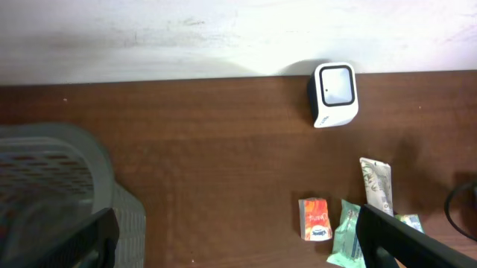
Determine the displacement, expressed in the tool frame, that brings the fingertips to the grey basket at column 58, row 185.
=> Left by 29.1 centimeters; down by 17.3 centimeters; forward by 24.0 centimeters.
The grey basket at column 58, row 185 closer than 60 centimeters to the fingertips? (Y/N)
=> Y.
